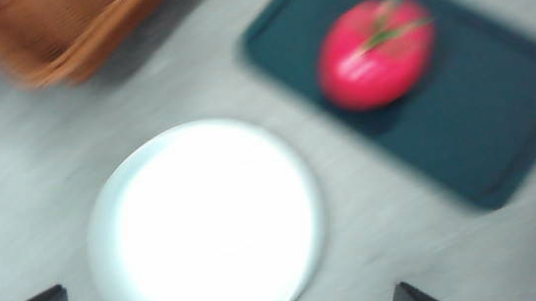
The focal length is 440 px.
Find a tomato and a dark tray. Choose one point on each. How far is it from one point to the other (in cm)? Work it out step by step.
Tomato: at (376, 50), depth: about 33.2 cm
Dark tray: at (465, 126), depth: about 36.9 cm
Difference across the image: about 10.0 cm
Depth difference = 36.9 - 33.2 = 3.7 cm
Straight-line distance = sqrt(difference across the image^2 + depth difference^2) = sqrt(10.0^2 + 3.7^2) = 10.7 cm
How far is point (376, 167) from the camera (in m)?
0.375
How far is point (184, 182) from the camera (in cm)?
39.6
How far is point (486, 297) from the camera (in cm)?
33.5
